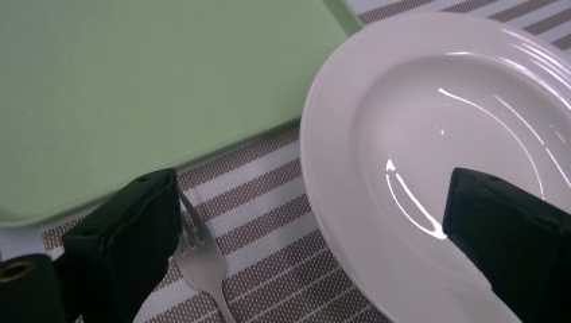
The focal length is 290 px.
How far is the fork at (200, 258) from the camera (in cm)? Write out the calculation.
Actual size ~ 2.3 cm
Opposite edges: (180, 270), (218, 248)
Apparent size = sqrt((218 - 180)**2 + (270 - 248)**2) = 44 px
Distance = focal length * actual size / apparent size = 290 * 2.3 / 44 = 15.2 cm
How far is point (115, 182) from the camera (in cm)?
17.1
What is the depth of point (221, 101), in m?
0.200
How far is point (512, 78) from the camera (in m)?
0.201
